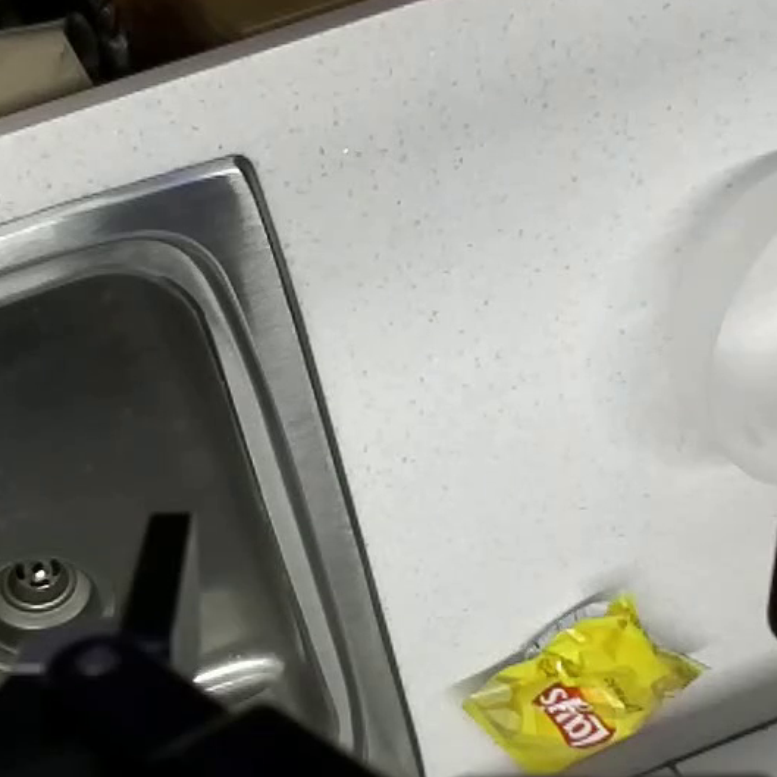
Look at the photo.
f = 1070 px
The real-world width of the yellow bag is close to 13.1 centimetres.
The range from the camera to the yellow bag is 73.5 centimetres.
